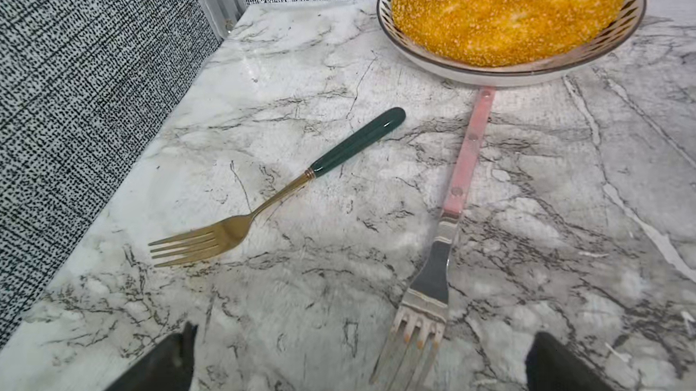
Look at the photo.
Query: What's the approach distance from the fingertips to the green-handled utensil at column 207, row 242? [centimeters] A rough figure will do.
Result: In the pointing direction, the distance still to close between the jaws and the green-handled utensil at column 207, row 242 is 11 cm.
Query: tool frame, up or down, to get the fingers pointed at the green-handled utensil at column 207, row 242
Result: In the gripper's frame, the vertical direction toward the green-handled utensil at column 207, row 242 is down.
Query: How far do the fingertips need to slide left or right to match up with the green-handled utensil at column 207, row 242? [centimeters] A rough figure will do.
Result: The side offset from the fingertips to the green-handled utensil at column 207, row 242 works out to 9 cm left.
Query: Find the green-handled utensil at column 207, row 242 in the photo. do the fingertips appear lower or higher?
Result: In the photo, the fingertips appear lower than the green-handled utensil at column 207, row 242.
